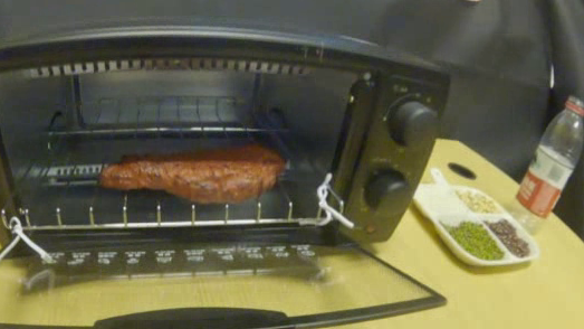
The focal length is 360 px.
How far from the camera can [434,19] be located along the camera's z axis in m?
0.688

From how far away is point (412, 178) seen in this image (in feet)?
0.997

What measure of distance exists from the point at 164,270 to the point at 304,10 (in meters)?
0.536

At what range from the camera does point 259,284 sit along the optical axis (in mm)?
277

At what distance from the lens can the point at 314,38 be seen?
23.5cm

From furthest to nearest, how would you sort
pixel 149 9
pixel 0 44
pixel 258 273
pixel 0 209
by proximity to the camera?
1. pixel 149 9
2. pixel 258 273
3. pixel 0 209
4. pixel 0 44

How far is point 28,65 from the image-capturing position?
16.6 cm

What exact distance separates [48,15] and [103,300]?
48.7cm

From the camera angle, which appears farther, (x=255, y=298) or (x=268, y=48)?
(x=255, y=298)

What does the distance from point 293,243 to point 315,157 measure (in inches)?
3.58

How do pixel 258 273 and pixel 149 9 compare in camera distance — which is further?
pixel 149 9

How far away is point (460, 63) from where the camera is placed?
74.5 centimetres

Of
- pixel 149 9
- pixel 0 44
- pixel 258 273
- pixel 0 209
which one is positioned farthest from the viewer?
pixel 149 9

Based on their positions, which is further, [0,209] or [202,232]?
[202,232]

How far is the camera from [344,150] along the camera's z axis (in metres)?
0.282

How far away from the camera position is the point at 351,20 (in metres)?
0.624

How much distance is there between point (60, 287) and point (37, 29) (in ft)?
1.486

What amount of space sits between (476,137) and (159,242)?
2.674ft

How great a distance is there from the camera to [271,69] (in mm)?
225

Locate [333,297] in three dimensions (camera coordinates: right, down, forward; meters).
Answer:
(0.039, 0.120, 0.277)

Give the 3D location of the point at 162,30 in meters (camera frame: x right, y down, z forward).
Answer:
(-0.069, -0.093, 0.189)

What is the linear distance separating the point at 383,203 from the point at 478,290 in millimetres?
167

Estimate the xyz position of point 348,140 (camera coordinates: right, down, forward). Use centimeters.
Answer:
(4.5, -2.2, 27.8)
